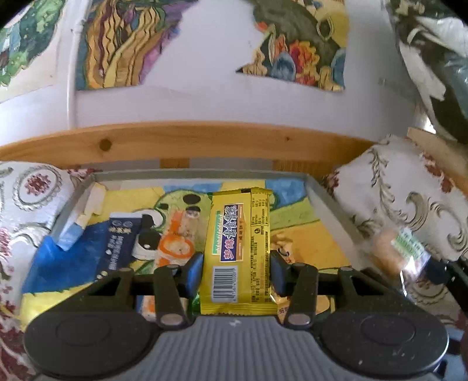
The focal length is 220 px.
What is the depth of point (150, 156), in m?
0.293
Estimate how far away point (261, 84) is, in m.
0.347
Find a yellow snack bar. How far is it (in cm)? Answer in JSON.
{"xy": [234, 285], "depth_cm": 12.6}
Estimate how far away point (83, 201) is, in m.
0.243
